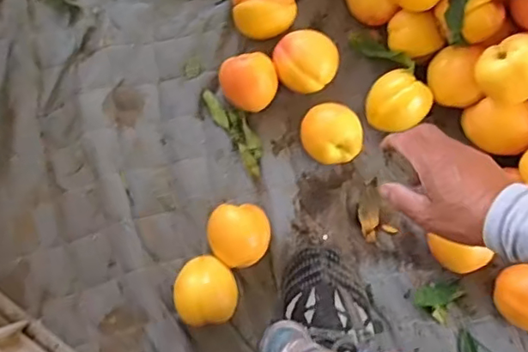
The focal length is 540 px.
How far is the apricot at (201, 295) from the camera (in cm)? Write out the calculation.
Edges: (206, 254), (206, 325)
Physical span ≈ 7.1 cm
Apparent span = 325 - 254 = 71 px
Distance = focal length · physical span / apparent span = 540 · 7.1 / 71 = 54.0 cm
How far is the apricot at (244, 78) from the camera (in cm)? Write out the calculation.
Edges: (251, 52), (251, 113)
Physical span ≈ 6.7 cm
Apparent span = 113 - 52 = 61 px
Distance = focal length · physical span / apparent span = 540 · 6.7 / 61 = 59.3 cm
